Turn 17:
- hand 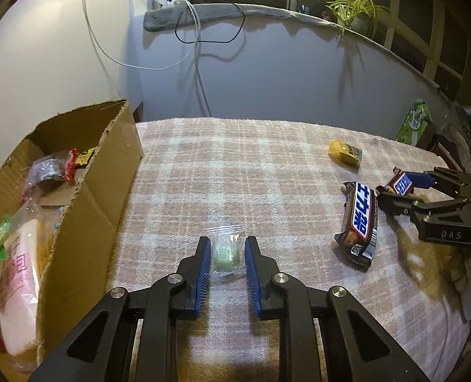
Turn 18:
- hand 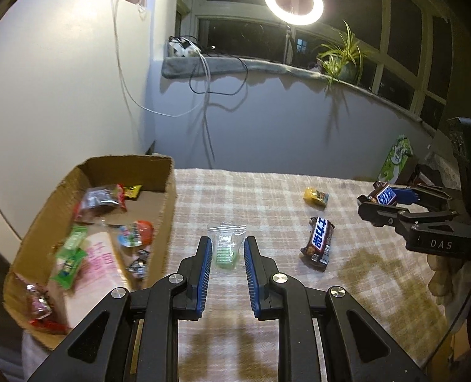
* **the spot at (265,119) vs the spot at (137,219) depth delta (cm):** 44.2
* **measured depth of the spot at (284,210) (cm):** 28.4
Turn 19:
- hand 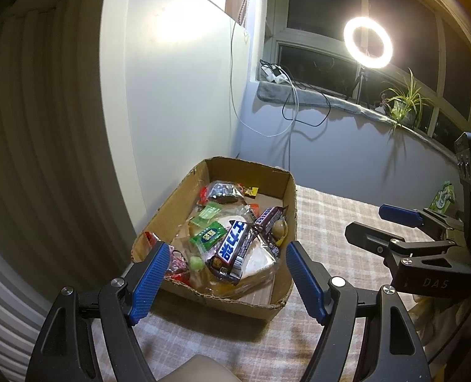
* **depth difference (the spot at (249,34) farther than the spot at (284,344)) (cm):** 38.3
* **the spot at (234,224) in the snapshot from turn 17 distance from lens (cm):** 13.9
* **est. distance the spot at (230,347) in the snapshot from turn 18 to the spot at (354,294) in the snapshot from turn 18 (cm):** 16.0
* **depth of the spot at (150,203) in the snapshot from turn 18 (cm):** 26.1
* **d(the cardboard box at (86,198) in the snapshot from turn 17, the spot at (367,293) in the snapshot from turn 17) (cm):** 19.9
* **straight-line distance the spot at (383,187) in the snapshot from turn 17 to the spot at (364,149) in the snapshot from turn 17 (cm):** 9.1
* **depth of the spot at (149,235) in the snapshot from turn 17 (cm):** 12.8
